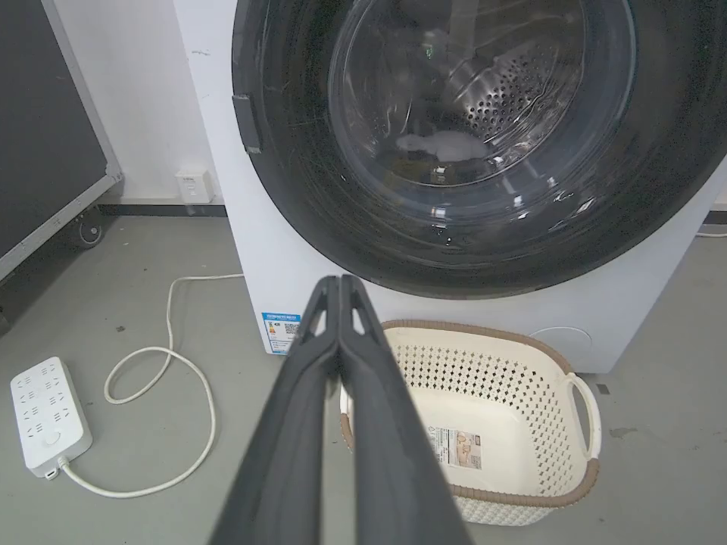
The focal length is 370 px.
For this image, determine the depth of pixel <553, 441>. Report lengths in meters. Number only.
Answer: 0.521
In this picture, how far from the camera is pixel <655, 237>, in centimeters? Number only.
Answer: 47.3
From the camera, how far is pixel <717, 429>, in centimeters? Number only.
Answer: 59.7
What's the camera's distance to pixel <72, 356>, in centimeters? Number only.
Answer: 76.0
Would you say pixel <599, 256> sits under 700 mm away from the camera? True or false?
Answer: true
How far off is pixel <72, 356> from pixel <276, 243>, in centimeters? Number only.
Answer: 59.6
